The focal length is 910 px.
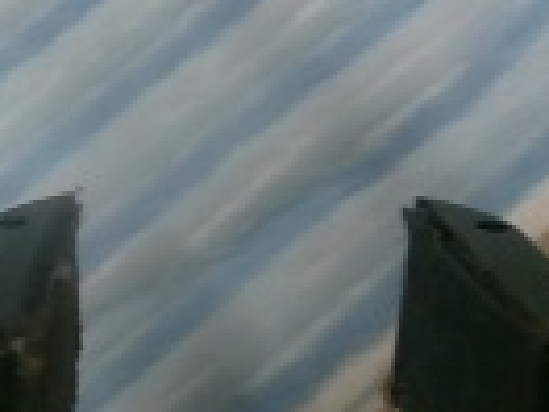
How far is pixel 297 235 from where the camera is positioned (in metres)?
0.156

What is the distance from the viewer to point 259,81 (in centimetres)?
16.4

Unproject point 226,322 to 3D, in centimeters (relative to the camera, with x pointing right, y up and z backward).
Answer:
(-0.8, -1.9, -15.0)

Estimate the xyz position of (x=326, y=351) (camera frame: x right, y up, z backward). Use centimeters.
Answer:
(0.8, -2.4, -15.0)

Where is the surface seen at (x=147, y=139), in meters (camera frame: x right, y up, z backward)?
(-0.023, 0.012, -0.158)

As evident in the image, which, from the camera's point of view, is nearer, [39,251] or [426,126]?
[39,251]

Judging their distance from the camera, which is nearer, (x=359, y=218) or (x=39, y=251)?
(x=39, y=251)

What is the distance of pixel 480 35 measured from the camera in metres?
0.172

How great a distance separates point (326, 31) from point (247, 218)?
0.039 metres

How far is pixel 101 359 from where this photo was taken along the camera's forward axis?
0.476 feet

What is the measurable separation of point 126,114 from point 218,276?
3.4 centimetres

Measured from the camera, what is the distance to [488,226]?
99 mm

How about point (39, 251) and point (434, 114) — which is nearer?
point (39, 251)

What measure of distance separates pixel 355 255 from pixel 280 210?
15 millimetres

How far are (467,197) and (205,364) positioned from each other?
0.054 metres

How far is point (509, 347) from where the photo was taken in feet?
0.264

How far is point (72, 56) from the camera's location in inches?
6.36

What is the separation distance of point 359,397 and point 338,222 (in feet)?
0.097

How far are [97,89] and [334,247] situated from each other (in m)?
0.050

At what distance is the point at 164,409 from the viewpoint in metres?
0.144

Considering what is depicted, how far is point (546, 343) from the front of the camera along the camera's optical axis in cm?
7.6
